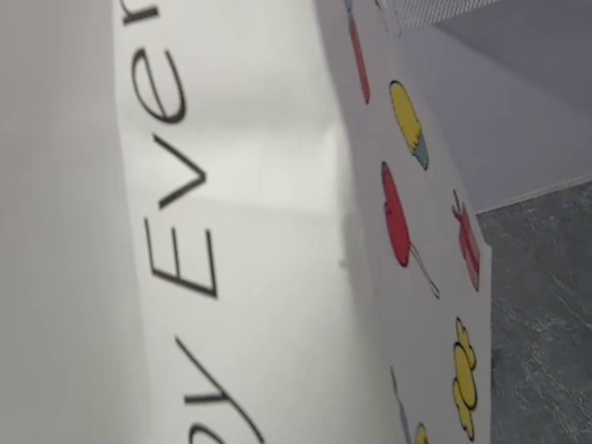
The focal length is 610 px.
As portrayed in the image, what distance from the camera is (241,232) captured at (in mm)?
80

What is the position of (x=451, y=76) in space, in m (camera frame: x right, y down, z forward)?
(0.187, -0.173, 0.789)

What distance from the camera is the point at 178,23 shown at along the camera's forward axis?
7.5 centimetres

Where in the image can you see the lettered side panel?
(41,120)

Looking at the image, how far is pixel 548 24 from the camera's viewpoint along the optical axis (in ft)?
2.506

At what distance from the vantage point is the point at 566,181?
851 mm

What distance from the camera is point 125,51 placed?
78 millimetres

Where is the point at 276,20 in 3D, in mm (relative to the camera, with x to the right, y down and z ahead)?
(-3, -23, 72)

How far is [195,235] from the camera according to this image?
0.082 metres

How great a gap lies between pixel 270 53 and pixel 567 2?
781mm

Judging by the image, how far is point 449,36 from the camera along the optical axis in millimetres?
768

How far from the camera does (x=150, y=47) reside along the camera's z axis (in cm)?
7.7
